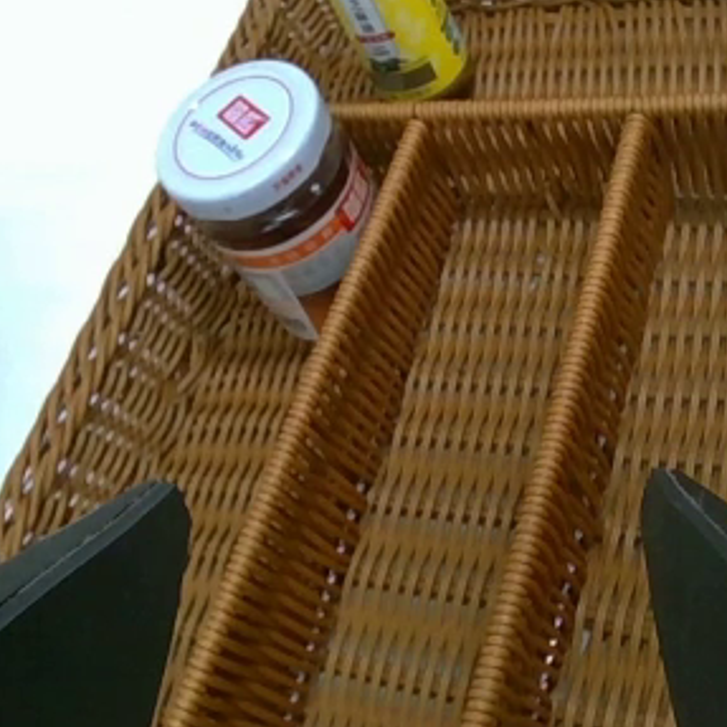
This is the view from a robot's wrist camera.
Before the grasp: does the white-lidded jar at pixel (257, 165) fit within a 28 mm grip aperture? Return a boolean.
False
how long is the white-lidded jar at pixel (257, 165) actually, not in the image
79 mm.
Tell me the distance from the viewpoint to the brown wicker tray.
363 mm.
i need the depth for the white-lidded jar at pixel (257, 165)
319 mm.
